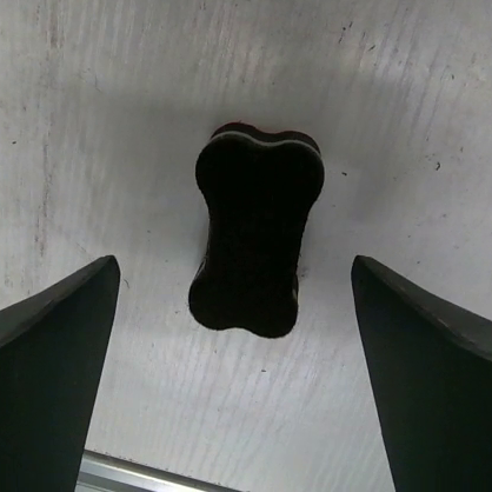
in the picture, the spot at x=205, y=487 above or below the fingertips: below
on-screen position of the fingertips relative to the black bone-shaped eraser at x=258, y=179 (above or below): below
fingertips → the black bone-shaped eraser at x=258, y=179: 30mm
